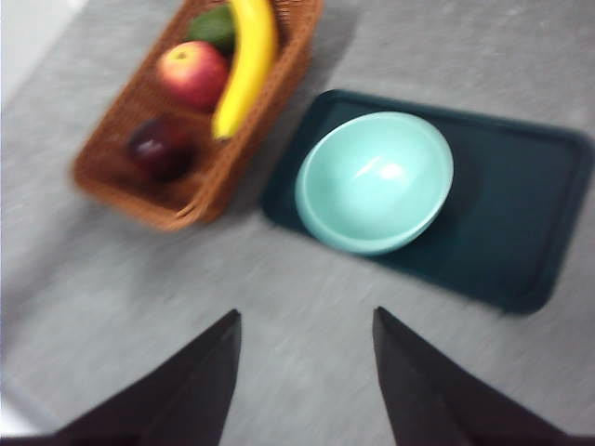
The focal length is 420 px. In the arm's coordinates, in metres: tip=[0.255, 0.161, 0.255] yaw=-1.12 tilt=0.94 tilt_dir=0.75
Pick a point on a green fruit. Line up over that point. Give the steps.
Green fruit: at (214, 27)
Going straight down, the gripper lands at: (420, 404)
Gap right in the picture ≈ -0.166 m
Gap up in the picture ≈ 0.390 m
Picture right, in the arm's axes = (cos(yaw), sin(yaw)) = (cos(-1.12), sin(-1.12)) = (0.436, -0.900)
Picture up, in the arm's axes = (-sin(yaw), cos(yaw)) = (0.900, 0.436)
Move = gap right × picture right + gap up × picture up = -0.166 × (0.436, -0.900) + 0.390 × (0.900, 0.436) = (0.279, 0.319) m
New position = tip + move = (0.255, 0.161) + (0.279, 0.319) = (0.534, 0.480) m
Length of the move = √(0.279² + 0.319²) = 0.424 m
Already lined up (within 0.02 m)? 0.424 ≥ 0.02, so no
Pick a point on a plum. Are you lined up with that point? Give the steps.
Plum: at (159, 146)
Going straight down, the gripper lands at: (420, 404)
Gap right in the picture ≈ -0.220 m
Gap up in the picture ≈ 0.243 m
Picture right, in the arm's axes = (cos(yaw), sin(yaw)) = (cos(-1.12), sin(-1.12)) = (0.436, -0.900)
Picture up, in the arm's axes = (-sin(yaw), cos(yaw)) = (0.900, 0.436)
Move = gap right × picture right + gap up × picture up = -0.220 × (0.436, -0.900) + 0.243 × (0.900, 0.436) = (0.123, 0.304) m
New position = tip + move = (0.255, 0.161) + (0.123, 0.304) = (0.378, 0.465) m
Length of the move = √(0.123² + 0.304²) = 0.328 m
Lined up (within 0.02 m)? 0.328 ≥ 0.02, so no
